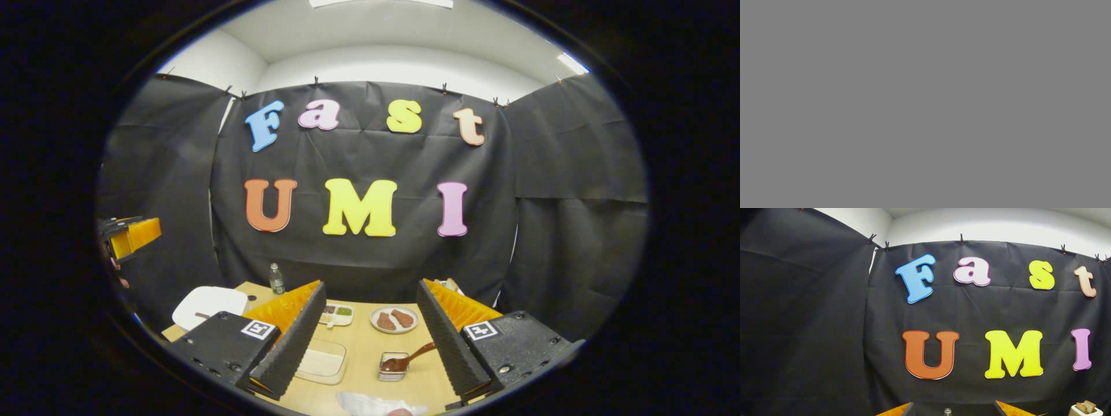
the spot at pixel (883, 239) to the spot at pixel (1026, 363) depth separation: 71.2 cm
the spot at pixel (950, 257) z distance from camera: 103.5 cm
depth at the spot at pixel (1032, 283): 83.8 cm
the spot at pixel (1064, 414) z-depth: 49.0 cm
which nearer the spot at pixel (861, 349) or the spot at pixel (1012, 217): the spot at pixel (861, 349)
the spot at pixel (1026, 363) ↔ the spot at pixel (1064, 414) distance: 49.5 cm
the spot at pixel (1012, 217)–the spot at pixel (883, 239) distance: 123.6 cm
